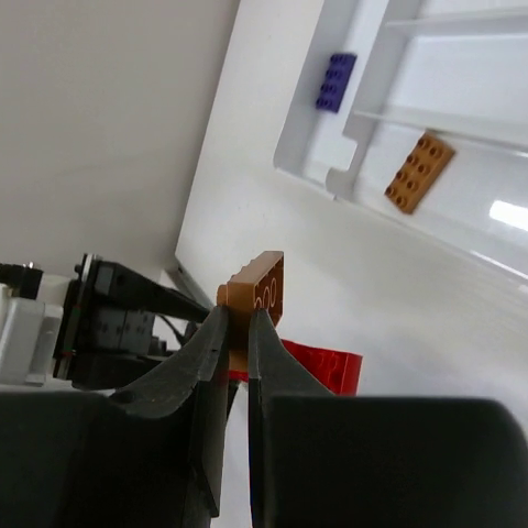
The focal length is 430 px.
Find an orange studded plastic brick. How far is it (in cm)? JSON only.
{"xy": [430, 156], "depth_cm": 35.1}
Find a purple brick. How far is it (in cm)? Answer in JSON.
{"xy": [332, 88], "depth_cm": 47.9}
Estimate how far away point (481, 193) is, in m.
0.323
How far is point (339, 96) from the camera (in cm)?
47.5
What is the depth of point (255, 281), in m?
0.151
